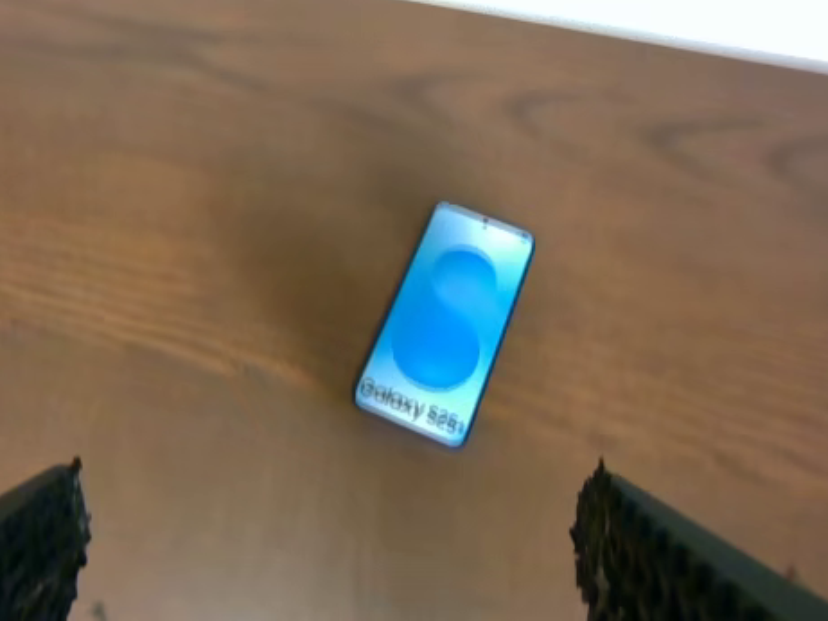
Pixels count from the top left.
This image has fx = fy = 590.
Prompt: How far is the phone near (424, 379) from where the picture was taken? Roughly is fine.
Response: Looks like 37 centimetres.

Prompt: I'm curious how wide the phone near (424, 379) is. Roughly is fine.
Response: 7 centimetres

